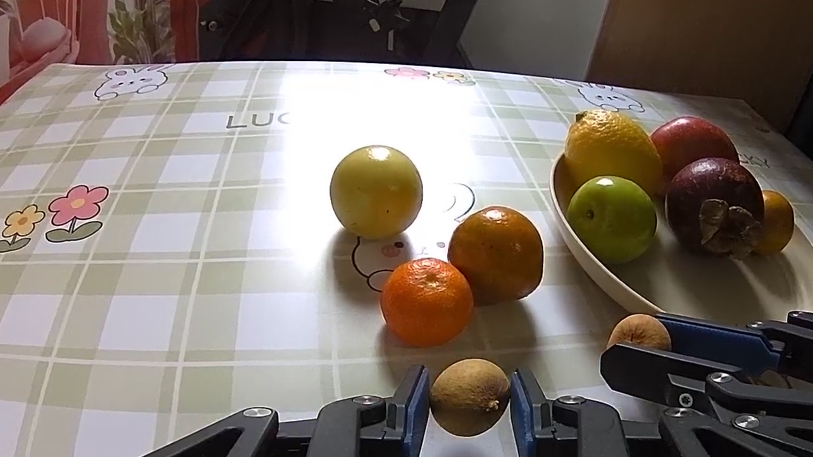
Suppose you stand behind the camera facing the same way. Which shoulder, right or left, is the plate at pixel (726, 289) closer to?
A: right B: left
A
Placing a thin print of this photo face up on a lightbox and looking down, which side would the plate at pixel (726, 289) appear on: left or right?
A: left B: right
B
